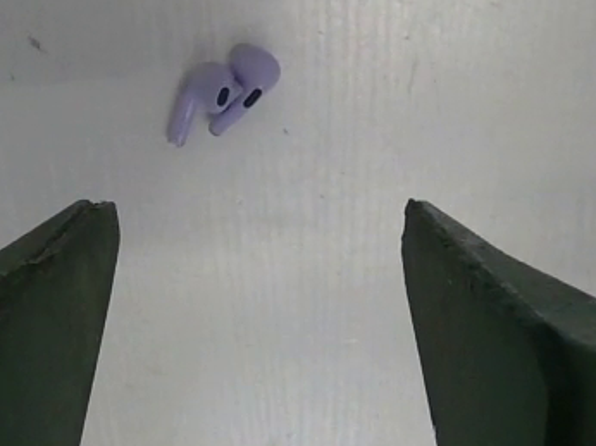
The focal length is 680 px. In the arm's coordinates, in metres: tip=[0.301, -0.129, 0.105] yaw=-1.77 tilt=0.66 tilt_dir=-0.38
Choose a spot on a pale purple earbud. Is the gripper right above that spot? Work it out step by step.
Pale purple earbud: pixel (211, 88)
Where the gripper would land: (225, 127)
Error right in the image ~ -0.005 m
Error up in the image ~ 0.014 m
Image right, in the arm's axes = (cos(yaw), sin(yaw)) = (cos(-1.77), sin(-1.77)) = (-0.198, -0.980)
Image up, in the arm's axes = (-sin(yaw), cos(yaw)) = (0.980, -0.198)
Move = error right * image right + error up * image up = -0.005 * (-0.198, -0.980) + 0.014 * (0.980, -0.198) = (0.015, 0.002) m
New position = tip + move = (0.301, -0.129) + (0.015, 0.002) = (0.316, -0.127) m
Distance to move = sqrt(0.015**2 + 0.002**2) = 0.015 m
Lined up (within 0.02 m)? 0.015 < 0.02, so yes
